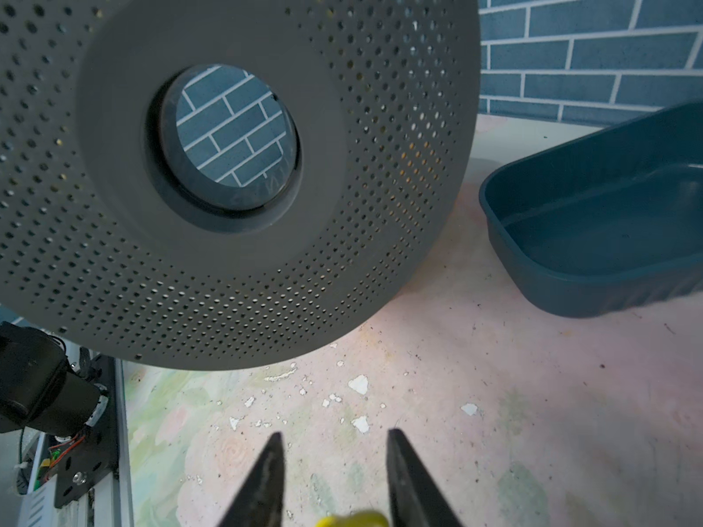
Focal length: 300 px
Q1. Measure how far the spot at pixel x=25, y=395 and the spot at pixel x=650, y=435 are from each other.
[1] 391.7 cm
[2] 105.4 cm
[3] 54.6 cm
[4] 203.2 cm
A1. [3] 54.6 cm

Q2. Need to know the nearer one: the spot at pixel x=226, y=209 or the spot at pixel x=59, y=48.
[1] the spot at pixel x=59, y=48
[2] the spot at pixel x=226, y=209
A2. [1] the spot at pixel x=59, y=48

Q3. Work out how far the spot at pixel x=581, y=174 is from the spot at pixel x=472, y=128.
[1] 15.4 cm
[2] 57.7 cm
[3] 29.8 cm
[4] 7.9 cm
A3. [3] 29.8 cm

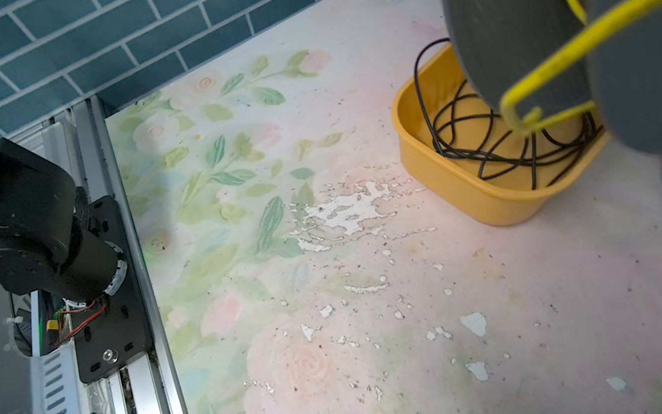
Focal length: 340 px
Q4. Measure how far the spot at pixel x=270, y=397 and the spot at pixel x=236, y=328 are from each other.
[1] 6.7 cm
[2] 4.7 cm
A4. [1] 6.7 cm

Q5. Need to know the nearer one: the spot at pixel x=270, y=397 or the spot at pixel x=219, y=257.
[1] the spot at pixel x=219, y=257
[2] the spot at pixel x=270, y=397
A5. [2] the spot at pixel x=270, y=397

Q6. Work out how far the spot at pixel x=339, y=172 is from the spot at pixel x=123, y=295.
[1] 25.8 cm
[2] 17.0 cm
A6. [1] 25.8 cm

